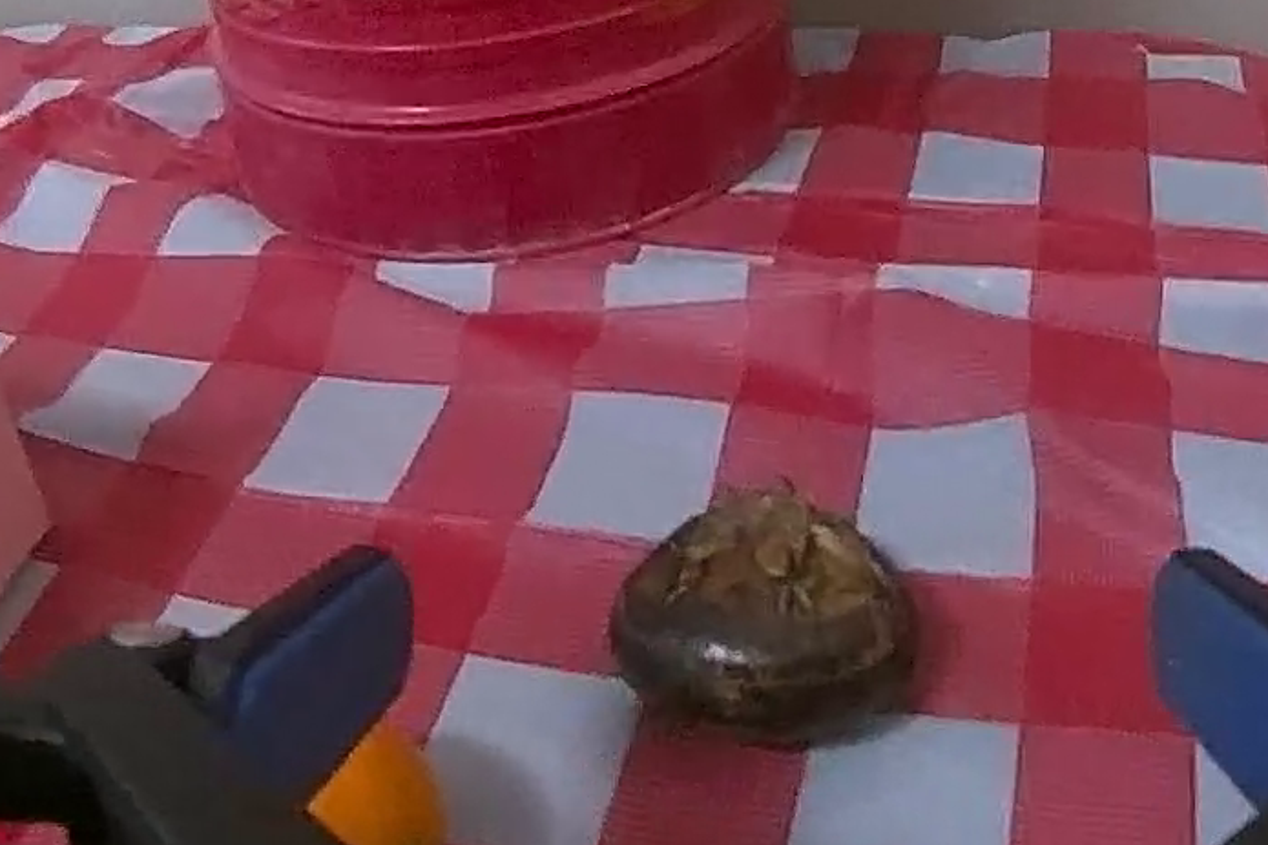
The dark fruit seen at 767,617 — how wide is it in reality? 38 mm
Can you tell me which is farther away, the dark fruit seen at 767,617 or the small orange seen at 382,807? the dark fruit
